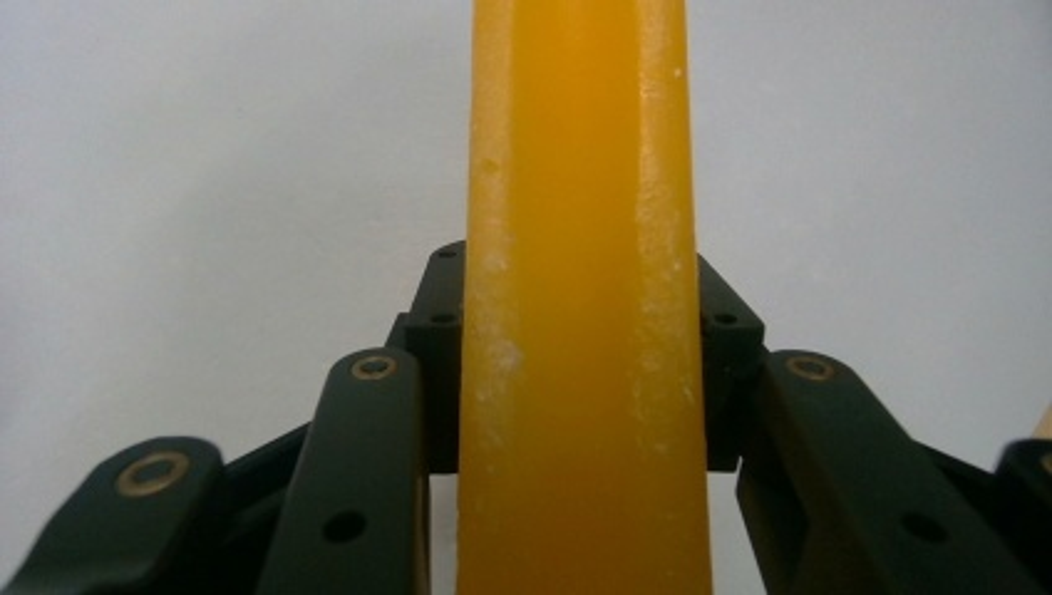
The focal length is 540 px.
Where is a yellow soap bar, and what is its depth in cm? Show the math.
Pixel: (581, 440)
Endpoints: (465, 297), (695, 297)
Apparent span = 695 − 465 = 230 px
Physical span ≈ 3.2 cm
Depth = focal length × physical span / apparent span = 540 × 3.2 / 230 = 7.5 cm
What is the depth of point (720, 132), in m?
0.19
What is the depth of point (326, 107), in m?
0.17
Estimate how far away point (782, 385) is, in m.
0.07
